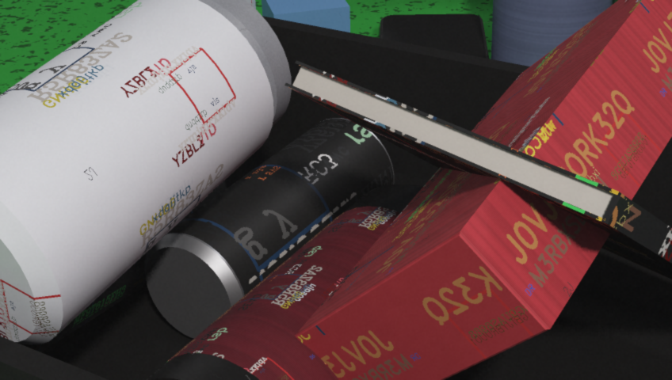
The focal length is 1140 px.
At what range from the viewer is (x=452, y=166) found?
0.40 meters

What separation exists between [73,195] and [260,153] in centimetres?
27.2

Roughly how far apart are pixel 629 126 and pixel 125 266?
183 mm

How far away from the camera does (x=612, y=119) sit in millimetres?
371

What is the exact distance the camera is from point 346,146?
53.7 centimetres

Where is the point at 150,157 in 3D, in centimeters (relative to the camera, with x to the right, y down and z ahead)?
(-6.6, -1.2, 40.3)

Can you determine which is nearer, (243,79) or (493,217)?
(493,217)

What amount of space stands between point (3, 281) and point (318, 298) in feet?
0.35

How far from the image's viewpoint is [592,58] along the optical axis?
1.264 feet

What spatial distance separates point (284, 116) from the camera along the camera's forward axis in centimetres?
64.5

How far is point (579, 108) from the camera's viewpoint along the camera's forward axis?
364 millimetres

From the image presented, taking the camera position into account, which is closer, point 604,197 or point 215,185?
point 604,197

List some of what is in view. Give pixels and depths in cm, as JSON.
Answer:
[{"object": "jar", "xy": [125, 147], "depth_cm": 39.6}, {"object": "book", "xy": [496, 162], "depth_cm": 33.2}]

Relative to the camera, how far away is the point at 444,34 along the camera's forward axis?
0.78 metres

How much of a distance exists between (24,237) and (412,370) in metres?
0.13

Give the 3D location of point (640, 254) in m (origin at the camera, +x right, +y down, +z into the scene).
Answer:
(0.105, 0.022, 0.390)

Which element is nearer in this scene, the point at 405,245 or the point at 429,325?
the point at 429,325

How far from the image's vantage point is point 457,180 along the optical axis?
391mm
